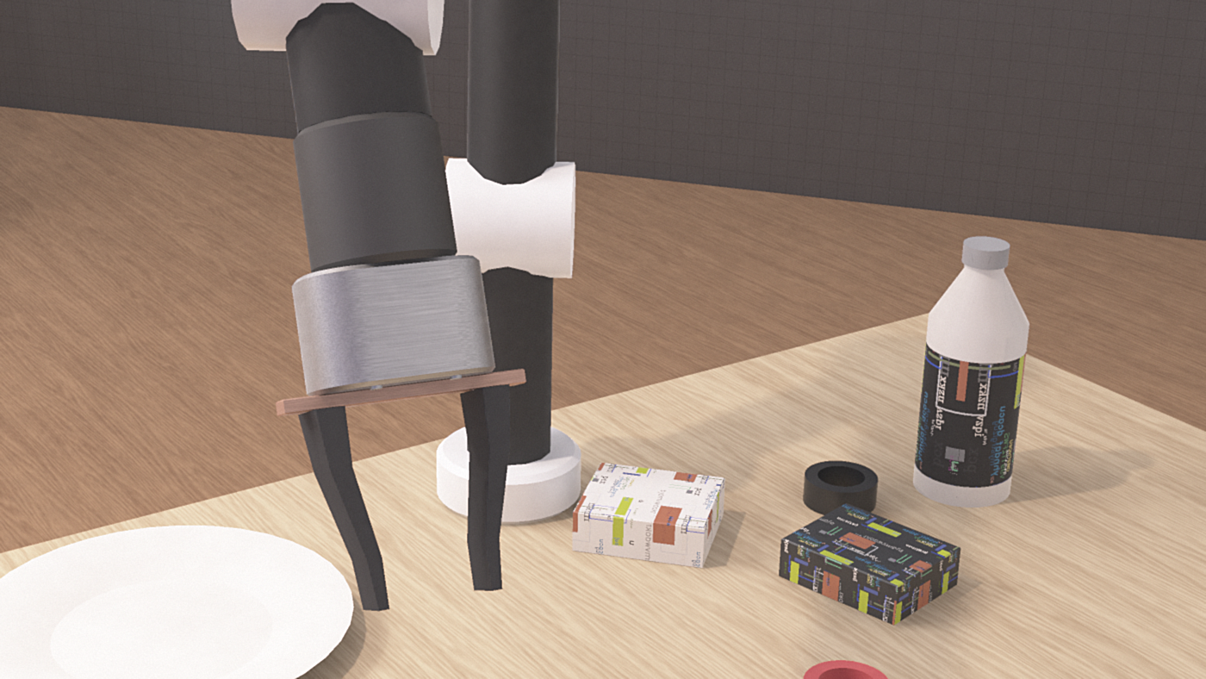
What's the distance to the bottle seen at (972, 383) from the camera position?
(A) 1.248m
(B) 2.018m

A

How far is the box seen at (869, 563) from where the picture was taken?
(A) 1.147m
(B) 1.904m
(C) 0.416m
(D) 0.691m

A

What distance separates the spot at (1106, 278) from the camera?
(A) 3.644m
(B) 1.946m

A

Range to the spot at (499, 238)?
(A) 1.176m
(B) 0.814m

A

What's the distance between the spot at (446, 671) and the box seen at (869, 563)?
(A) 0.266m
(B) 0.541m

A

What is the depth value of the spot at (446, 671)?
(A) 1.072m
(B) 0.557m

A

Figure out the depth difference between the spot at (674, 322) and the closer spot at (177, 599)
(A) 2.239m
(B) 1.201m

A

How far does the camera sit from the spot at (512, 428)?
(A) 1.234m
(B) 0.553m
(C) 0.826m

A

